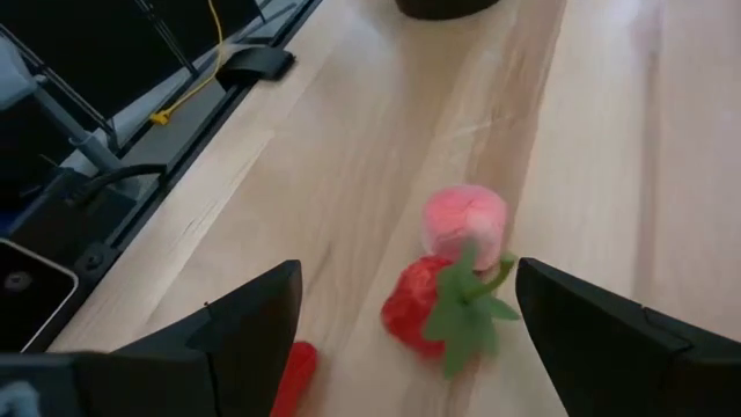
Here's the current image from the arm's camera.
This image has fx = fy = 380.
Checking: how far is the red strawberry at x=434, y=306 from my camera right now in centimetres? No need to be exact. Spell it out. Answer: Eleven centimetres.
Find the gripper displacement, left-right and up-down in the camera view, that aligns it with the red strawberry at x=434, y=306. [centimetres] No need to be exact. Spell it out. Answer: Right by one centimetre; down by one centimetre.
